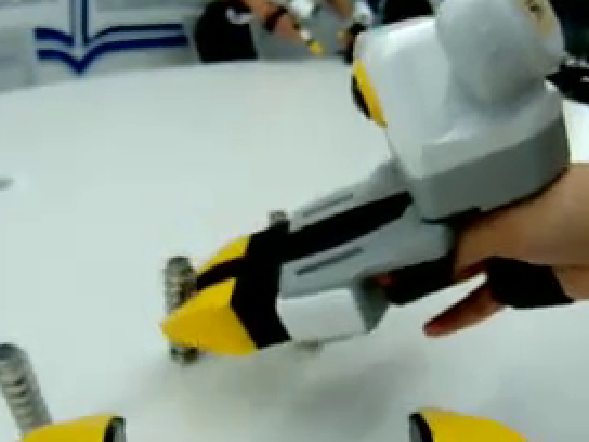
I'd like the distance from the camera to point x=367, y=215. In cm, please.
around 19.6 cm
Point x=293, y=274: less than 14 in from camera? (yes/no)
yes
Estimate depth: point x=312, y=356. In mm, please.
around 238 mm
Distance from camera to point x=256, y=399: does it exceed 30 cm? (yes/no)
no
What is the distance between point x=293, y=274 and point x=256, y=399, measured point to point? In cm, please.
around 7.5 cm
